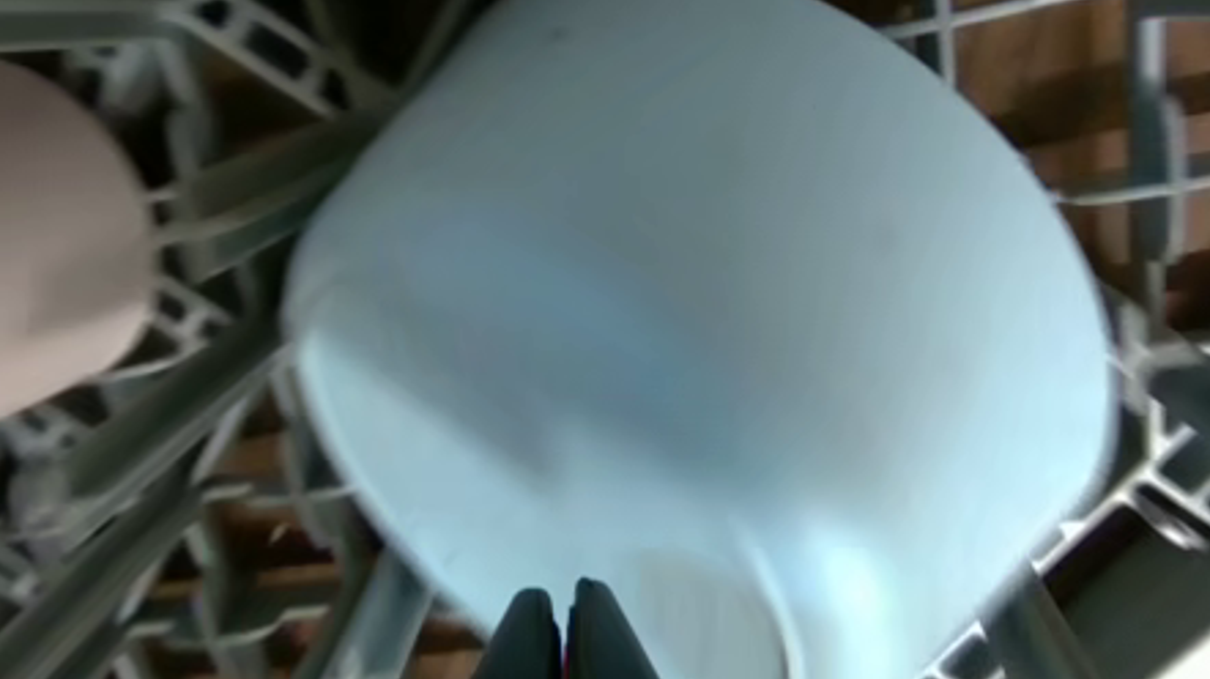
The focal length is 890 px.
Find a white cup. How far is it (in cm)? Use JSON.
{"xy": [696, 308], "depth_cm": 12.0}
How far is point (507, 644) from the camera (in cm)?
8.0
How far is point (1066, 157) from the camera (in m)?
0.18
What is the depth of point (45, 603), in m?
0.19
